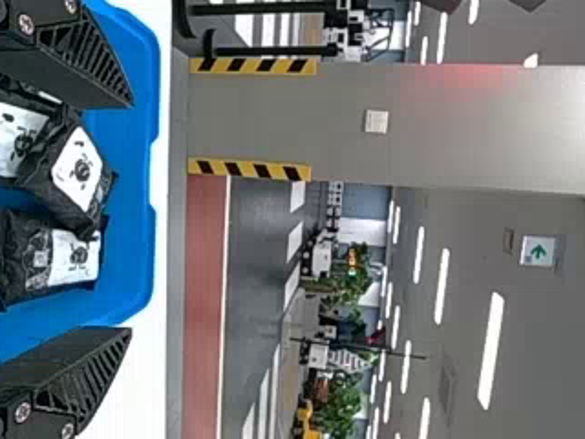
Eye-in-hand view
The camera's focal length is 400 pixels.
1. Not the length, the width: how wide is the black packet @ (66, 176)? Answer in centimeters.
approx. 7.0 centimeters
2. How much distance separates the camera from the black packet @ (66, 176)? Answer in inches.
approx. 13.5 inches
